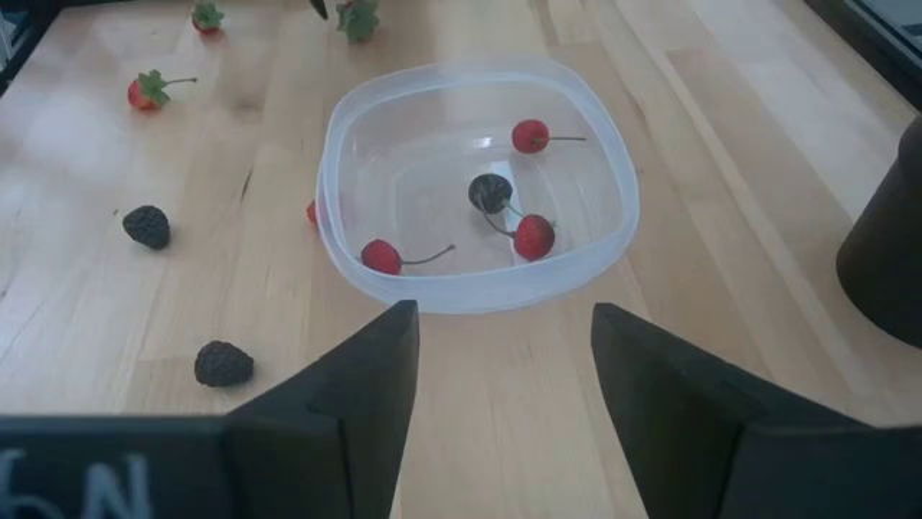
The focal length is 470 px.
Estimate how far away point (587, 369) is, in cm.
23.7
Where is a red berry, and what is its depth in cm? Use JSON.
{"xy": [536, 235], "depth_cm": 26.4}
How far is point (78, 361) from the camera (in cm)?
25.5
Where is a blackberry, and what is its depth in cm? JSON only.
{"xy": [222, 361], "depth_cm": 23.1}
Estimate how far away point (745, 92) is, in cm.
34.7
